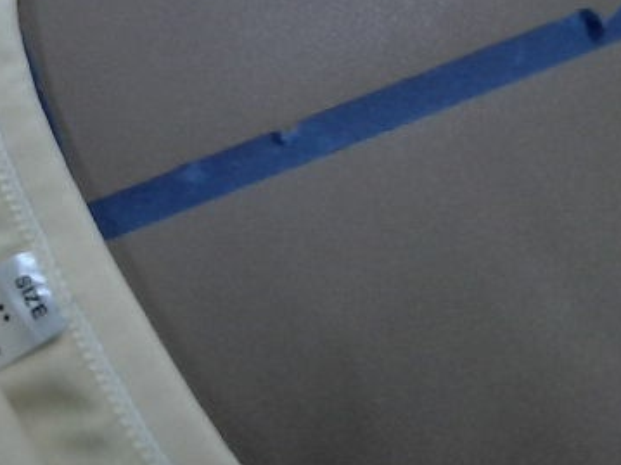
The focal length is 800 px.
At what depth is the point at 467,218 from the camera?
193 mm

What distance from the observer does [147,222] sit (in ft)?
0.637

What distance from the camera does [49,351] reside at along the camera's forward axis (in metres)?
0.180

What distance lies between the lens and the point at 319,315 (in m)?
0.191

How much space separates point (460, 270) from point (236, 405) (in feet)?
0.201

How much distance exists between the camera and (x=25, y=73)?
7.55 inches

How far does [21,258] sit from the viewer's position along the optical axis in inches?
7.20

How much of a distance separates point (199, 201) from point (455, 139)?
64mm

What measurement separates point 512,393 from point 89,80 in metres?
0.127

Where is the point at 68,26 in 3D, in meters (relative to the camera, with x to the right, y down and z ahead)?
(-0.063, -0.054, 0.201)

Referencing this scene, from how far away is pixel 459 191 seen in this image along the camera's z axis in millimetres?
194

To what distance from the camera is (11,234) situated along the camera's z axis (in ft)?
0.602

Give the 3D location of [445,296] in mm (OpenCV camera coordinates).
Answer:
(31, 15, 191)

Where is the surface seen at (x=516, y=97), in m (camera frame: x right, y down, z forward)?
(0.049, -0.033, 0.198)

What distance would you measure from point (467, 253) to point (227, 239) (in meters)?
0.057

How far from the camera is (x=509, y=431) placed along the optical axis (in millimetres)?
188
